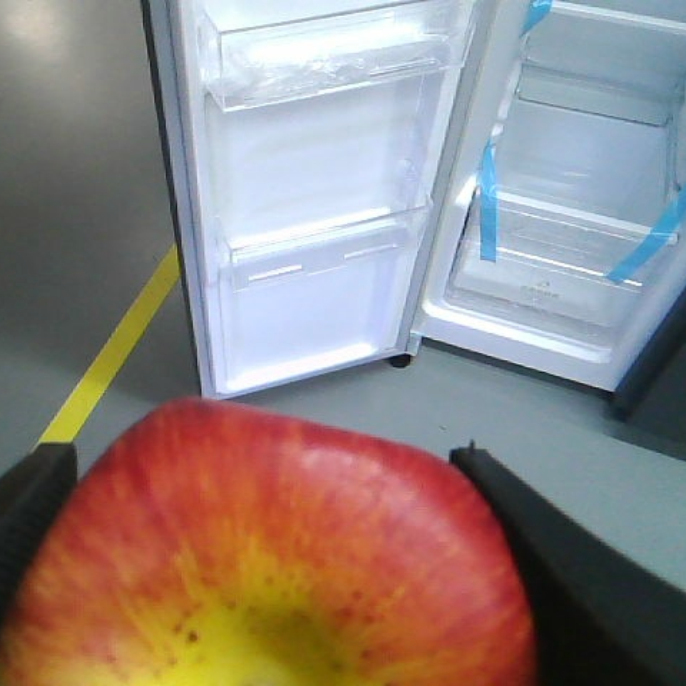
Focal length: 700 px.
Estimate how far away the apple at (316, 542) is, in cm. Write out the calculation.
Actual size ≈ 5.8 cm
Edges: (43, 542), (505, 542)
Size in pixels = 505 - 43 = 462 px
Depth = focal length · actual size / size in pixels = 700 · 5.8 / 462 = 8.8 cm
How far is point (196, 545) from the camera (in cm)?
8.5
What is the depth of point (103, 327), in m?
1.43
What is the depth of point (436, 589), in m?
0.08
